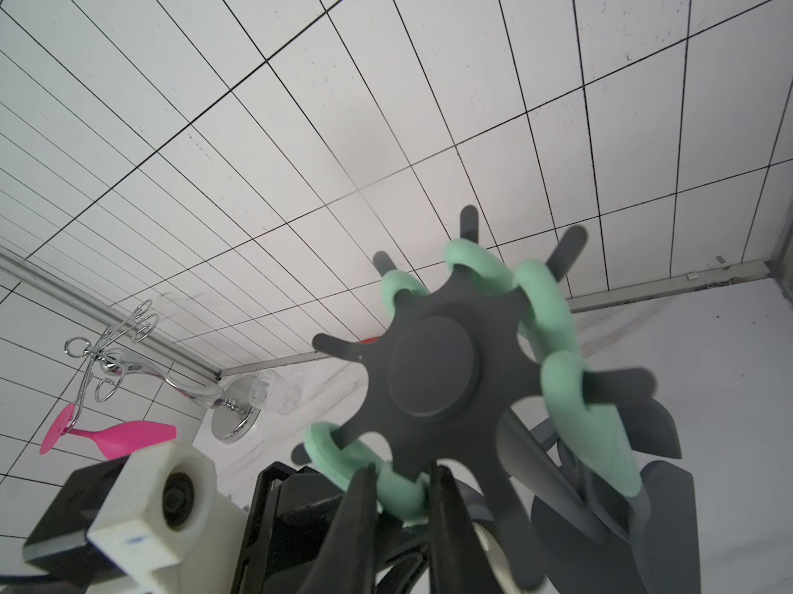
Prompt: How far do the arm's fingertips sit from the marble at (786, 465)? Measure in mm. A rough figure will do. Return JSON.
Response: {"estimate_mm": 443}

